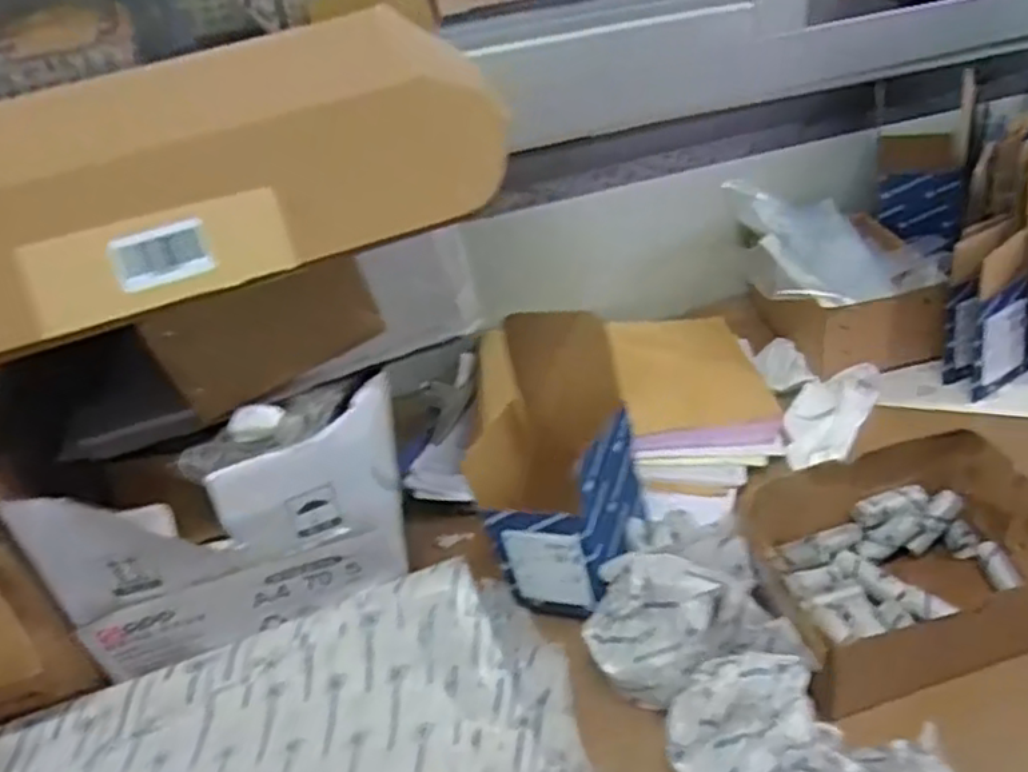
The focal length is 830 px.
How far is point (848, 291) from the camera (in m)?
0.862
